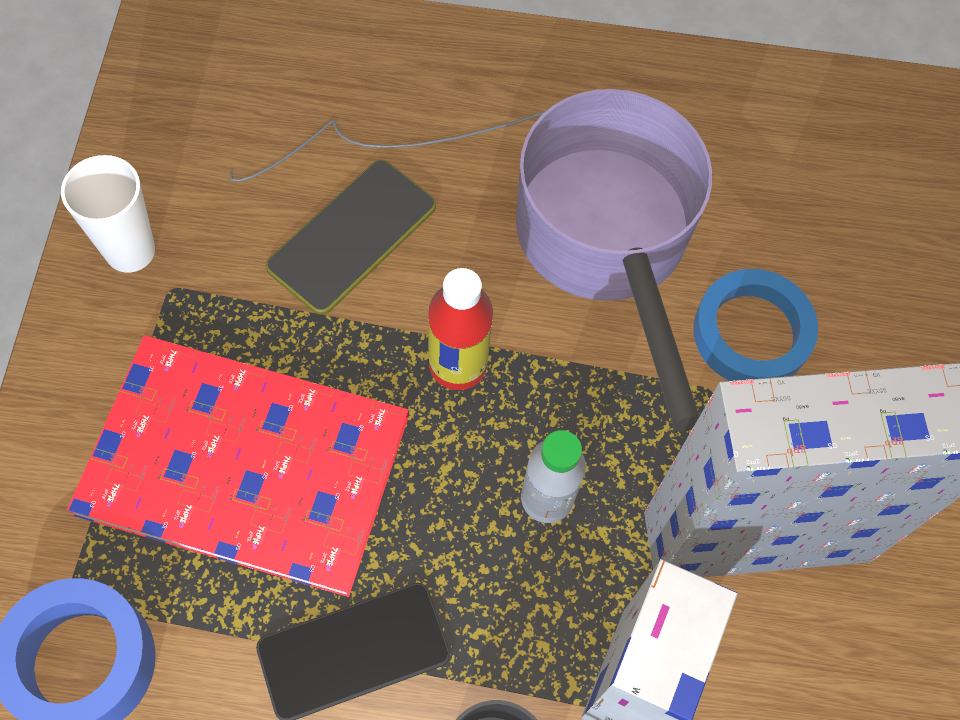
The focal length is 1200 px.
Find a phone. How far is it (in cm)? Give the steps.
Location: (352, 651)
Endpoints: (266, 682), (439, 621)
Span in the image = √((439 − 266)² + (682 − 621)²) = 183 px
Real span ≈ 14.6 cm
Distance from the camera = focal length × real span ÷ span in the image = 1200 × 14.6 ÷ 183 = 95.7 cm
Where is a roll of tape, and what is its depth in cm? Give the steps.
Location: (767, 291)
Endpoints: (693, 328), (816, 319)
Span in the image = √((816 − 693)² + (328 − 319)²) = 123 px
Real span ≈ 11.2 cm
Distance from the camera = focal length × real span ÷ span in the image = 1200 × 11.2 ÷ 123 = 109.3 cm
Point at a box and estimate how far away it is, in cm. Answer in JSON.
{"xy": [662, 648], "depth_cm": 80.7}
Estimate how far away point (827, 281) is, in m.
1.130
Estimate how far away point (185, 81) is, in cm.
119.2
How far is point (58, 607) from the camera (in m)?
0.939
